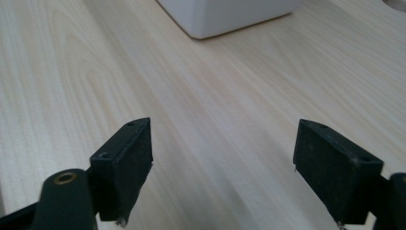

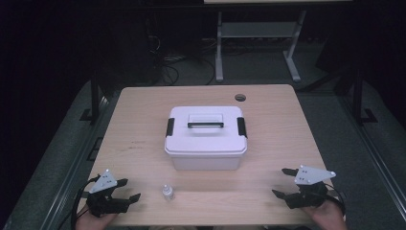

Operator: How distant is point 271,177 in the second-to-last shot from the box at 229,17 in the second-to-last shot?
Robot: 14.5 centimeters
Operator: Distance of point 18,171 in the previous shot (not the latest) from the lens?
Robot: 12.4 centimeters
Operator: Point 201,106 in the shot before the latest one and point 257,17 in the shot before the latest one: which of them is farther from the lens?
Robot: point 257,17 in the shot before the latest one
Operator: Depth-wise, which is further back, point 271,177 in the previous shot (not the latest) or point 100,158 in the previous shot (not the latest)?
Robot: point 271,177 in the previous shot (not the latest)
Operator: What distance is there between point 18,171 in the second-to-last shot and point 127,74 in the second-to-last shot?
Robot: 9.8 centimeters
